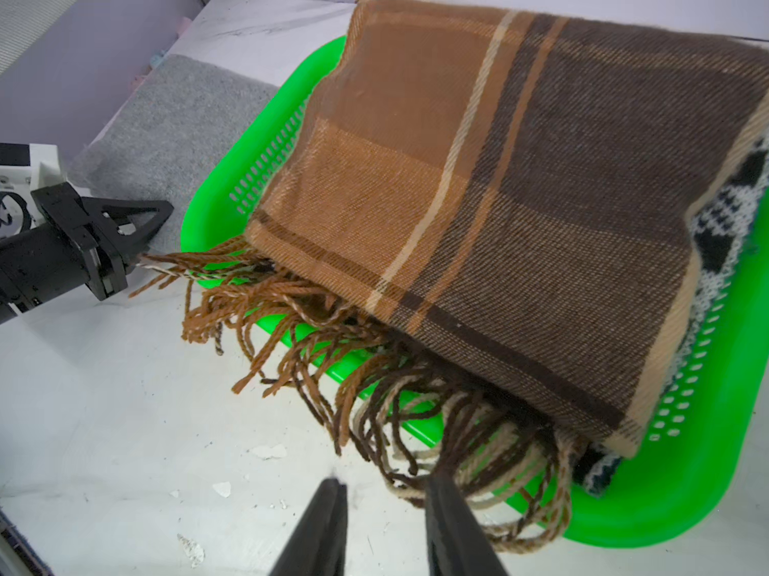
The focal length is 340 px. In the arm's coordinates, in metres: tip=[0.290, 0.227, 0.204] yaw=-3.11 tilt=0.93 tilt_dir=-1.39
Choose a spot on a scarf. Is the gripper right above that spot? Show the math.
Scarf: at (512, 156)
Going straight down, the gripper lands at: (433, 486)
Error right in the image ≈ 0.067 m
Error up in the image ≈ 0.173 m
Image right, in the arm's axes = (cos(yaw), sin(yaw)) = (cos(-3.11), sin(-3.11)) = (-1.000, -0.032)
Image up, in the arm's axes = (-sin(yaw), cos(yaw)) = (0.032, -1.000)
Move = error right × image right + error up × image up = 0.067 × (-1.000, -0.032) + 0.173 × (0.032, -1.000) = (-0.061, -0.175) m
Goal = tip + move = (0.290, 0.227) + (-0.061, -0.175) = (0.229, 0.052) m
Length of the move = √((-0.061)² + (-0.175)²) = 0.185 m
Lined up (within 0.02 m)? 0.185 ≥ 0.02, so no
